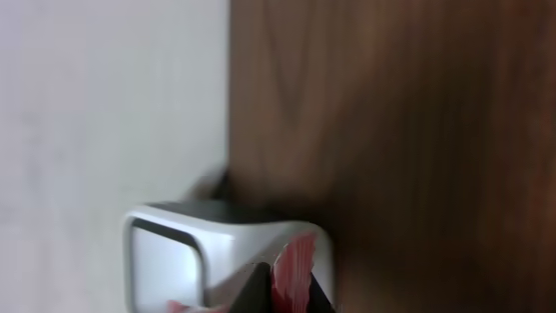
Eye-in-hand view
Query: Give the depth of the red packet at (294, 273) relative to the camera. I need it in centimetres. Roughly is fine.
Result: I'd say 8 cm.
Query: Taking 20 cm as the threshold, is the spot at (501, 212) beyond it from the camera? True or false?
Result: false
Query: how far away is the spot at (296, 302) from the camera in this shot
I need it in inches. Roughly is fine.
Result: Depth: 3 in.
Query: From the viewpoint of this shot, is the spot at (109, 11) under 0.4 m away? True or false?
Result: true
